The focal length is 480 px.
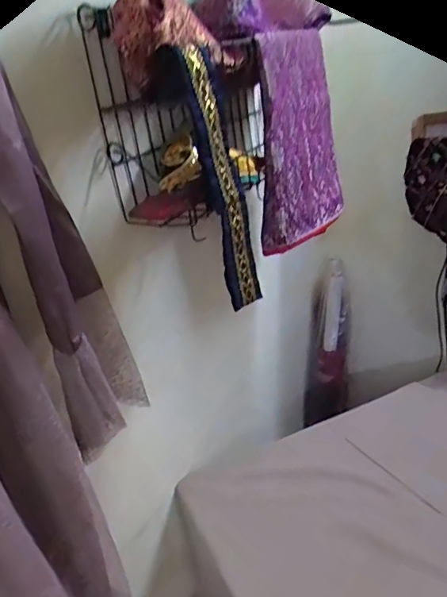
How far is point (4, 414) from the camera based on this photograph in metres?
0.458

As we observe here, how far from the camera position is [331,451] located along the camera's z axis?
76.4 centimetres

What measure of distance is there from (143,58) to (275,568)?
0.628 meters

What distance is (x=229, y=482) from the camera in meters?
0.763

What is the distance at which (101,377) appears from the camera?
51.6cm

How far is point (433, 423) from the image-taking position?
2.535 ft

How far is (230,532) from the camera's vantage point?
0.679m

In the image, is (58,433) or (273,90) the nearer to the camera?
(58,433)

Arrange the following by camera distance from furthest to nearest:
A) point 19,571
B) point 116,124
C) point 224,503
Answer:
point 224,503 > point 116,124 > point 19,571

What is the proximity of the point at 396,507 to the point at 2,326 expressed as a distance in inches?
22.53

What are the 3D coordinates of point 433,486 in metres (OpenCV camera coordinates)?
(0.294, 0.263, 0.670)

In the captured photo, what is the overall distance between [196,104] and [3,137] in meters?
0.199

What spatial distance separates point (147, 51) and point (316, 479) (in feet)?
2.023

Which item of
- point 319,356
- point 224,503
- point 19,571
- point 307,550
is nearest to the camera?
point 19,571

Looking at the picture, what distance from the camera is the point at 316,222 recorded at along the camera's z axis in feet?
2.540

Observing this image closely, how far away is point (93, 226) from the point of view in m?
0.575

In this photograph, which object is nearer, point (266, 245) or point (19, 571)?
point (19, 571)

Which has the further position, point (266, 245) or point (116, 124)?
point (266, 245)

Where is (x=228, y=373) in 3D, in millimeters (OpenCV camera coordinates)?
(9, 137, 872)

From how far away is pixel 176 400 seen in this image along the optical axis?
31.73 inches

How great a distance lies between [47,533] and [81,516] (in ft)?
0.124

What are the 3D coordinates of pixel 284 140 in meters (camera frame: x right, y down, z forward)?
(0.087, -0.225, 0.679)

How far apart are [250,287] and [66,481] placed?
1.014 ft
